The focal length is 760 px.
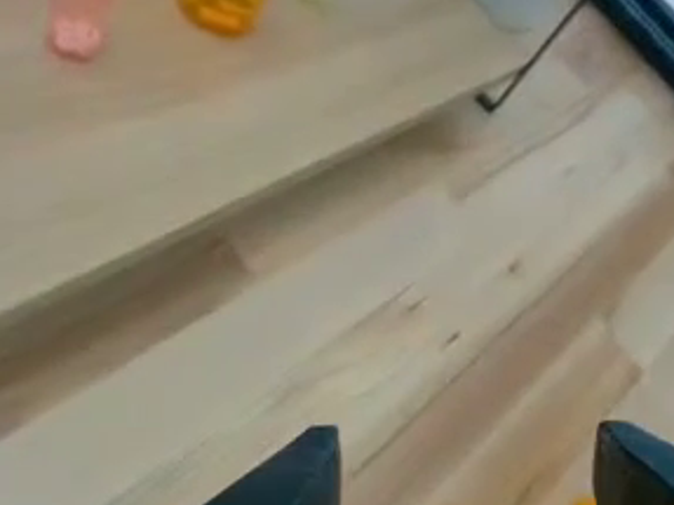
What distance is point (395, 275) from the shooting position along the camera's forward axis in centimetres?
41.5

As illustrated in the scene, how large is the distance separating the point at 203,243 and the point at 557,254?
23.2 cm

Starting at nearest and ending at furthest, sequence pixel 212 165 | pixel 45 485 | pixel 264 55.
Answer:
pixel 45 485 < pixel 212 165 < pixel 264 55

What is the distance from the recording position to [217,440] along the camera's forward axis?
32.1 centimetres

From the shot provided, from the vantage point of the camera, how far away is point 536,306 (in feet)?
1.465

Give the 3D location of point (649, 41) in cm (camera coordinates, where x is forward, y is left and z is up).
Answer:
(67.5, -27.8, 18.7)

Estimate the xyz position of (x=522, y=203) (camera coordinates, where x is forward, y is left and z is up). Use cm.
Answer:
(49.5, -12.2, 3.2)

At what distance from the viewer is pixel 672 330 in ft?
1.599

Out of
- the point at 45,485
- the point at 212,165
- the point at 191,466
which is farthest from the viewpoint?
the point at 212,165

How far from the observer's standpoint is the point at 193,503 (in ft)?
0.994

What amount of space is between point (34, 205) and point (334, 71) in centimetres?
18.0

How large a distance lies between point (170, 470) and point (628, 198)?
39.3cm

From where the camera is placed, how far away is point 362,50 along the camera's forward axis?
43.5 centimetres

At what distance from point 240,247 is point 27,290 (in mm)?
123

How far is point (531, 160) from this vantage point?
0.524 m

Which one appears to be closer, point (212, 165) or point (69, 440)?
point (69, 440)

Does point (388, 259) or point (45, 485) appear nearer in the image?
point (45, 485)

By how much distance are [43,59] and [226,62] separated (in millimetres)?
85

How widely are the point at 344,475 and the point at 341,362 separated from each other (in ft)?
0.187

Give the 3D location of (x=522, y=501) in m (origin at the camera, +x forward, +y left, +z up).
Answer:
(0.366, -0.093, -0.125)

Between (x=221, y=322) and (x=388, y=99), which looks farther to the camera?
(x=388, y=99)

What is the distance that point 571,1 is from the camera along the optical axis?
2.185ft

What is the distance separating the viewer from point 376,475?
34.2cm
